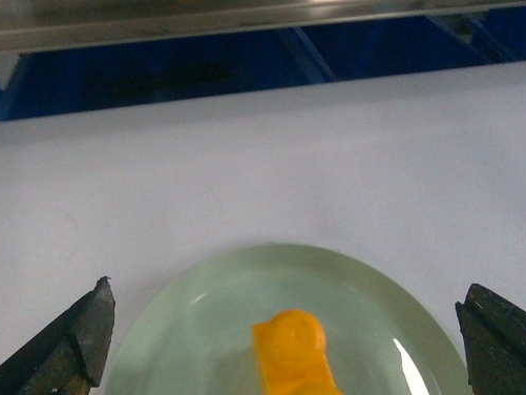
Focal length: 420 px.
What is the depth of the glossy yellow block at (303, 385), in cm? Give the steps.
Actual size ≈ 3.0 cm
Edges: (263, 394), (332, 379)
Size in the image = sqrt((332 - 263)^2 + (394 - 379)^2) = 71 px
Distance = focal length * actual size / size in the image = 420 * 3.0 / 71 = 17.7 cm
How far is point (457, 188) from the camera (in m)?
0.31
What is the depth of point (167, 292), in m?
0.24
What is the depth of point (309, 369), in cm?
17.3
